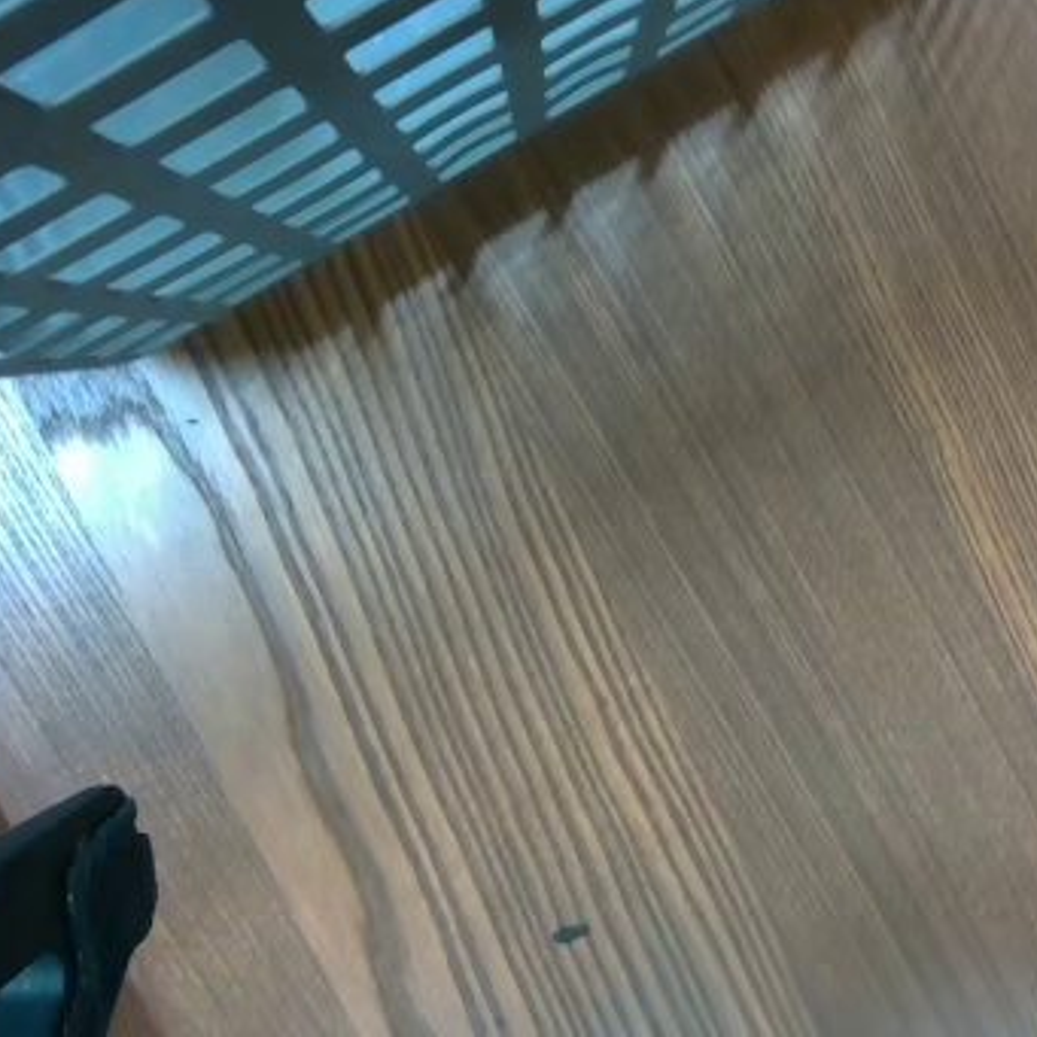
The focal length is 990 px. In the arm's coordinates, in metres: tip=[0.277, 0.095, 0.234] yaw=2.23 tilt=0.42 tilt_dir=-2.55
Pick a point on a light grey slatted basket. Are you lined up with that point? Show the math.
Light grey slatted basket: at (28, 141)
Going straight down, the gripper lands at: (621, 567)
Offset right in the picture ~ -0.084 m
Offset up in the picture ~ 0.081 m
Picture right, in the arm's axes = (cos(yaw), sin(yaw)) = (cos(2.23), sin(2.23)) = (-0.612, 0.790)
Picture up, in the arm's axes = (-sin(yaw), cos(yaw)) = (-0.790, -0.612)
Move = offset right * picture right + offset up * picture up = -0.084 * (-0.612, 0.790) + 0.081 * (-0.790, -0.612) = (-0.013, -0.116) m
Goal = tip + move = (0.277, 0.095) + (-0.013, -0.116) = (0.264, -0.021) m
Distance to move = sqrt((-0.013)**2 + (-0.116)**2) = 0.117 m
Lined up (within 0.02 m)? 0.117 >= 0.02, so no
